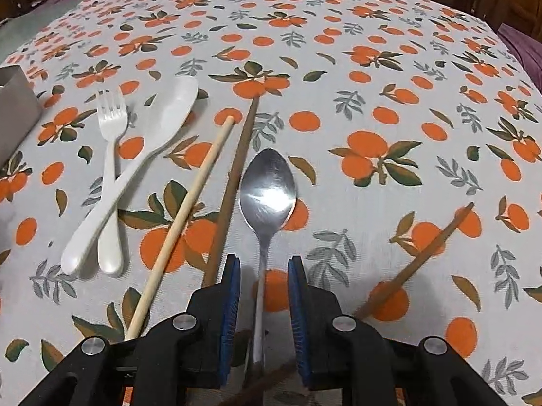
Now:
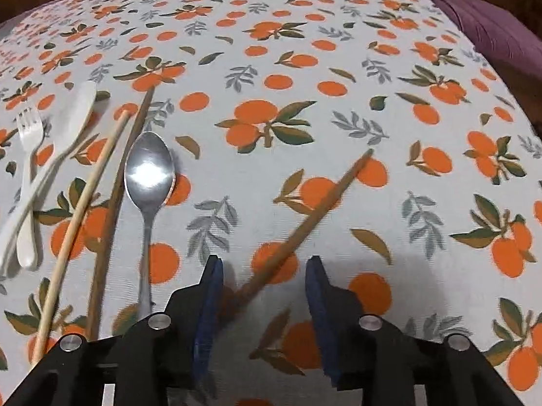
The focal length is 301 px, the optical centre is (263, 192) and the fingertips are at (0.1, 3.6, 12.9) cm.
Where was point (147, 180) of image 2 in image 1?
[269, 201]
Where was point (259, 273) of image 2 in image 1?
[368, 307]
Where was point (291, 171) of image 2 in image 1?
[404, 213]
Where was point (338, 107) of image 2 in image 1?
[440, 152]
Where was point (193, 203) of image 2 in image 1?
[311, 232]
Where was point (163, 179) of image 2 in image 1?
[287, 203]
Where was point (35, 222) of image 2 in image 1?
[119, 222]
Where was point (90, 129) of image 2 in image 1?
[188, 129]
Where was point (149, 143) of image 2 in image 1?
[271, 161]
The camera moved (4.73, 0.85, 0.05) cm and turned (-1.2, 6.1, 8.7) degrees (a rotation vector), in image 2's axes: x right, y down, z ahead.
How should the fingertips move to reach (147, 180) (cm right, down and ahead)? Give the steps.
Same point in image 1: (269, 201)
Lens distortion: small
Without the rotation = (269, 201) rotated by (1.2, -6.1, -8.7) degrees = (238, 196)
Disparity in x = 238 − 147 = 91 px
Pixels from centre = 238 − 263 = -25 px
Depth = (focal length × move right − pixels from centre × move ahead) / disparity = (301 × 4.73 − (-25) × 0.05) / 91 = (1423.73 − (-1.25)) / 91 = 1424.98 / 91 = 15.7 cm
Right of the camera ≈ -6.4 cm
Down from the camera ≈ -0.6 cm
From the fingertips = (right, down, depth) − fingertips = (-6.4, -0.6, 15.7) − (0.1, 3.6, 12.9) = (-6.5, -4.2, 2.8) cm
Between the fingers? no
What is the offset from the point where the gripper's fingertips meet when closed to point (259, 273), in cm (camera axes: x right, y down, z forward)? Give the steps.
Same point in image 1: (368, 307)
Lens distortion: too large to triangulate
Depth by eye ≈ 13.0 cm
Right of the camera = (x − centre x) × depth / focal length = (259 − 263) × 13.0 / 301 = -0.2 cm
Down from the camera = (y − centre y) × depth / focal length = (273 − 192) × 13.0 / 301 = 3.5 cm
From the fingertips = (right, down, depth) − fingertips = (-0.2, 3.5, 13.0) − (0.1, 3.6, 12.9) = (-0.3, -0.1, 0.1) cm
Between the fingers? yes
